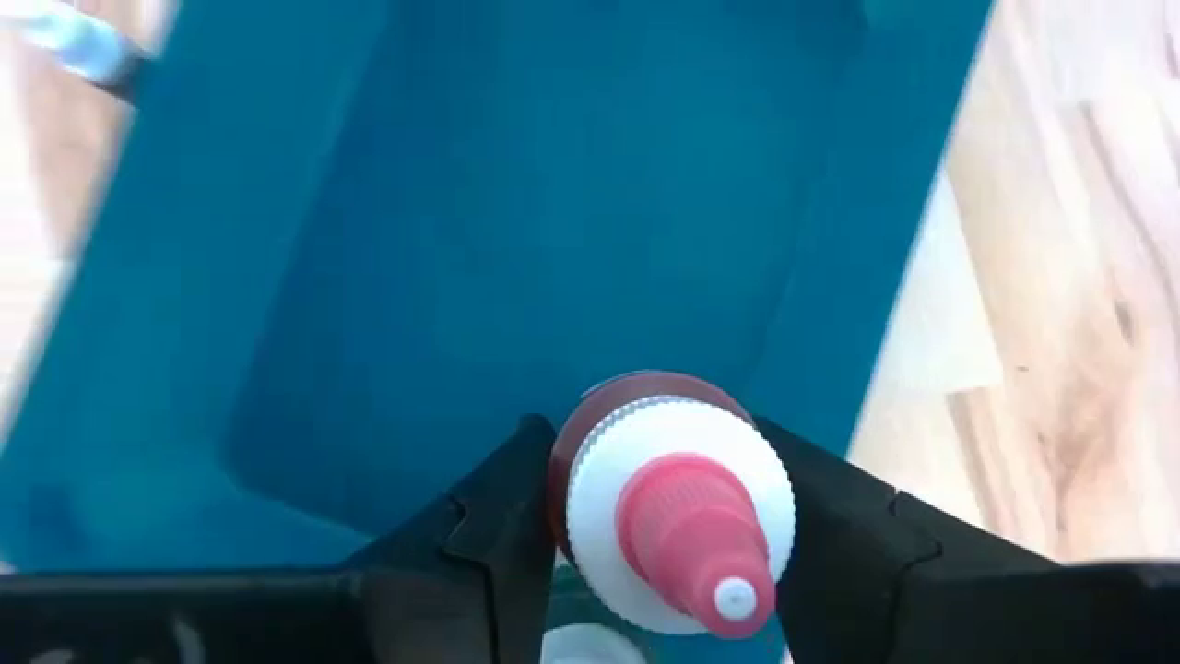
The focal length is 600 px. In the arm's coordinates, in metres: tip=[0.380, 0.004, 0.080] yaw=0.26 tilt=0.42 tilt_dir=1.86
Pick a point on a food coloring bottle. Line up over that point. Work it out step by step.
Food coloring bottle: at (668, 508)
Going straight down, the gripper lands at: (650, 437)
Offset right in the image: about -0.001 m
Offset up in the image: about -0.004 m
Image right, in the arm's axes = (cos(yaw), sin(yaw)) = (cos(0.26), sin(0.26)) = (0.966, 0.257)
Image up, in the arm's axes = (-sin(yaw), cos(yaw)) = (-0.257, 0.966)
Move = offset right * image right + offset up * image up = -0.001 * (0.966, 0.257) + (-0.004) * (-0.257, 0.966) = (0.000, -0.004) m
New position = tip + move = (0.380, 0.004) + (0.000, -0.004) = (0.380, 0.000) m
Distance to move = sqrt(0.000^2 + (-0.004)^2) = 0.004 m
Already lined up (within 0.02 m)? 0.004 < 0.02, so yes
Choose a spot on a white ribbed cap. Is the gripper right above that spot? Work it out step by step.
White ribbed cap: at (609, 498)
Going straight down, the gripper lands at: (650, 437)
Offset right in the image: about -0.007 m
Offset up in the image: about -0.004 m
Image right, in the arm's axes = (cos(yaw), sin(yaw)) = (cos(0.26), sin(0.26)) = (0.966, 0.257)
Image up, in the arm's axes = (-sin(yaw), cos(yaw)) = (-0.257, 0.966)
Move = offset right * image right + offset up * image up = -0.007 * (0.966, 0.257) + (-0.004) * (-0.257, 0.966) = (-0.006, -0.006) m
New position = tip + move = (0.380, 0.004) + (-0.006, -0.006) = (0.374, -0.002) m
Distance to move = sqrt((-0.006)^2 + (-0.006)^2) = 0.008 m
Lined up (within 0.02 m)? 0.008 < 0.02, so yes
